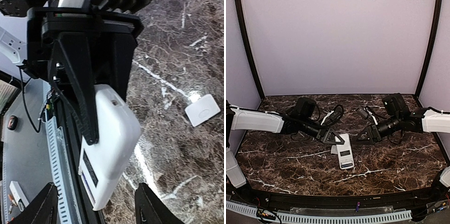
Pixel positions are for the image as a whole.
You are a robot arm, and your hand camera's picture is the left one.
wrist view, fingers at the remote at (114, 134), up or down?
Up in the wrist-cam view.
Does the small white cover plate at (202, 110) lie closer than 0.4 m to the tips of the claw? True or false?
true
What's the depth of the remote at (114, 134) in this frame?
0.10 m.
